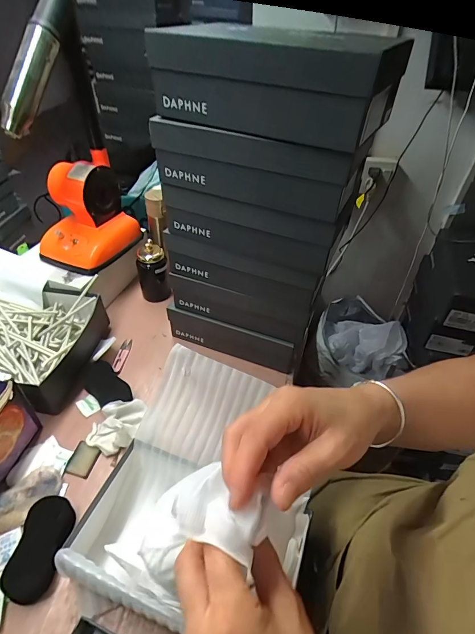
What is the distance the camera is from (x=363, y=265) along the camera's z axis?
43.45 inches

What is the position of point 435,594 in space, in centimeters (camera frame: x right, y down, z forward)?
(13.2, 18.4, 23.3)

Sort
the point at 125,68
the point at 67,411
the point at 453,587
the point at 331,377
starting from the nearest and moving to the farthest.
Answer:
the point at 453,587 → the point at 67,411 → the point at 331,377 → the point at 125,68

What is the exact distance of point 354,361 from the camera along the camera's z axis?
0.923 m

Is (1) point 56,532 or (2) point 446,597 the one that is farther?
(1) point 56,532

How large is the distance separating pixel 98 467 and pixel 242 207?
514mm

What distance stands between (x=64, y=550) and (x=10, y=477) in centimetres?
22.5

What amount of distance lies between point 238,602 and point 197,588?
28 mm

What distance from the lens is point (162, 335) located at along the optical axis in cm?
84.2

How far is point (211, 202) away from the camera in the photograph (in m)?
0.556

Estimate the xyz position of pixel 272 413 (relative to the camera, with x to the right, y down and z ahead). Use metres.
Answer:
(0.023, 0.063, 0.228)

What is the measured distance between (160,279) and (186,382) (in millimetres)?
453

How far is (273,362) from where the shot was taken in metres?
0.772

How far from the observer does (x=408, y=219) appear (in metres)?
1.051

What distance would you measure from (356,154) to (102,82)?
3.569ft

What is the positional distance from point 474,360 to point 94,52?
1305 mm

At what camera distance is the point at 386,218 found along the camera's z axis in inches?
39.35

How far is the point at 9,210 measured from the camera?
104.5cm

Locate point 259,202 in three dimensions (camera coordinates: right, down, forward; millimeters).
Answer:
(33, -168, 514)

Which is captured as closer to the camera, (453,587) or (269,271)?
(453,587)

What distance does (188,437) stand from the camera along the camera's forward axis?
550 millimetres

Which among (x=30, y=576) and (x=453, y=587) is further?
(x=30, y=576)

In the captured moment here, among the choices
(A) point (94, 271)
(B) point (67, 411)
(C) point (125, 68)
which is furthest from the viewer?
(C) point (125, 68)
